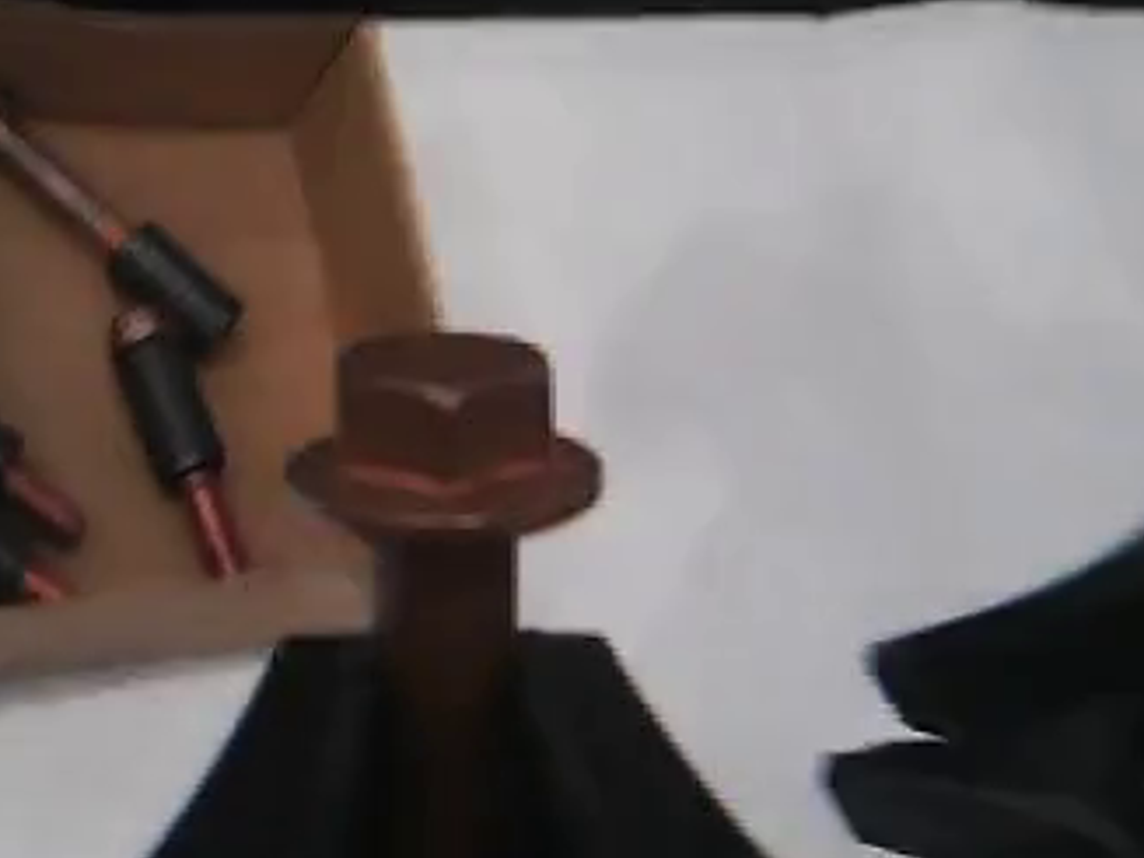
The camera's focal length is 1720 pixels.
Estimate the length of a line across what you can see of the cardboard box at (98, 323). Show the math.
True span ≈ 16.0 cm
Edge pixels: (90, 14), (108, 665)
Apparent span = √((108 - 90)² + (665 - 14)²) = 651 px
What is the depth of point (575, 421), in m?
0.487
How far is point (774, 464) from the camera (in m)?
0.508
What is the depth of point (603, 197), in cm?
52.9
